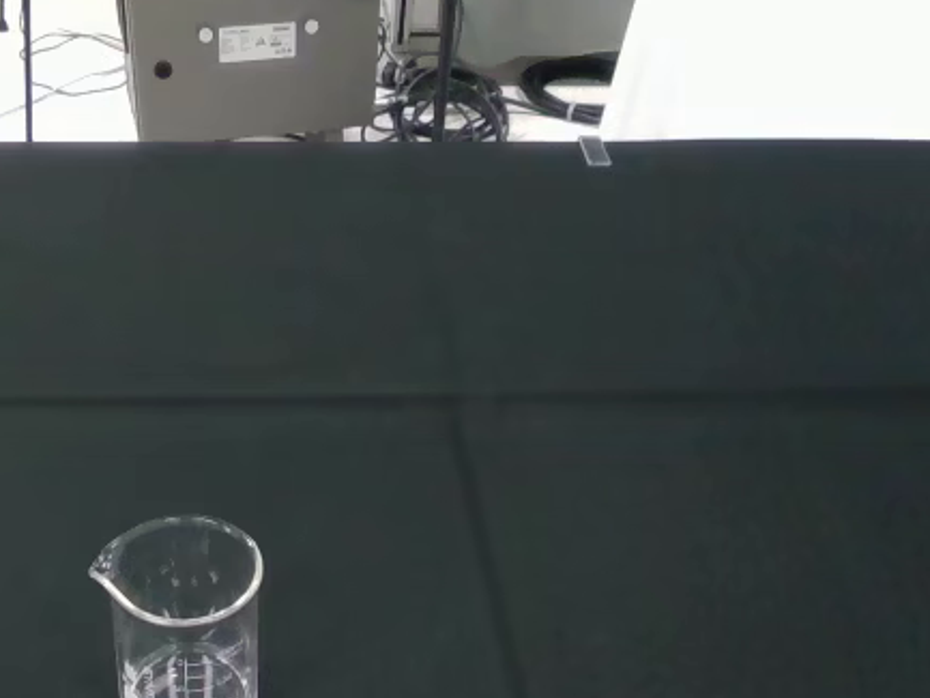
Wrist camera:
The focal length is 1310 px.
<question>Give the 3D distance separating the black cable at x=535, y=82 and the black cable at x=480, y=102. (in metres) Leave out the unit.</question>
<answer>0.147</answer>
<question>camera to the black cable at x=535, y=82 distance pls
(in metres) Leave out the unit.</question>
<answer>2.719</answer>
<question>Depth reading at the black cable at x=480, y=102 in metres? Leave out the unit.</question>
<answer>2.660</answer>
